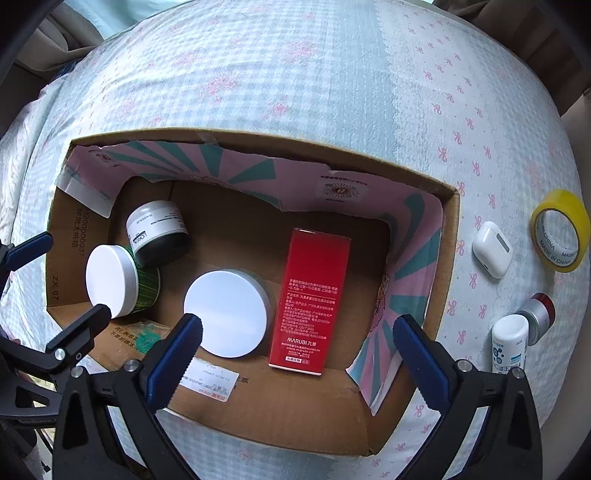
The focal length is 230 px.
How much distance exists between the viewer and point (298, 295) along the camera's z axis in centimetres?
15.5

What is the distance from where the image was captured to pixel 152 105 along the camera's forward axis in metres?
0.214

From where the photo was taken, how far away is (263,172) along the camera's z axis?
12.8cm

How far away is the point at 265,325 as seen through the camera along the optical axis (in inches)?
6.20

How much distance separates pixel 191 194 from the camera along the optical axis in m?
0.199

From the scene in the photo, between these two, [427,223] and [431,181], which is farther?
[427,223]

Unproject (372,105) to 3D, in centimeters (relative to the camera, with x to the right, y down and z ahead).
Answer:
(7.9, -15.3, 18.9)

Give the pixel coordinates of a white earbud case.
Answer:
(493, 249)

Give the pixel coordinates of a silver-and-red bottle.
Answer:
[540,314]

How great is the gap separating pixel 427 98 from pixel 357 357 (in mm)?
285

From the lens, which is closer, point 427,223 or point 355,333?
point 427,223

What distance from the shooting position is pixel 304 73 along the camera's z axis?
0.643 ft

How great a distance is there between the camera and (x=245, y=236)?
0.644 feet

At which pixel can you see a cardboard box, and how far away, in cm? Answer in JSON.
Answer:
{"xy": [281, 417], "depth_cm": 12.0}

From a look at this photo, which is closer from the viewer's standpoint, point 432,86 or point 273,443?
point 273,443

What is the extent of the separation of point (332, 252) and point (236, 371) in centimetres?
11.7

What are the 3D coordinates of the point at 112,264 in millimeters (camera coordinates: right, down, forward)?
(-162, 10, 152)

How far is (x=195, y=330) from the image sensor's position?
0.102 meters

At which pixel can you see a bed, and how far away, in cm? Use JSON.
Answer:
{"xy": [296, 74], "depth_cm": 19.6}

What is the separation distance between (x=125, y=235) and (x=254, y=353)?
0.192 meters

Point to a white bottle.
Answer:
[511,347]

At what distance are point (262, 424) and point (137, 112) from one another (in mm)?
384
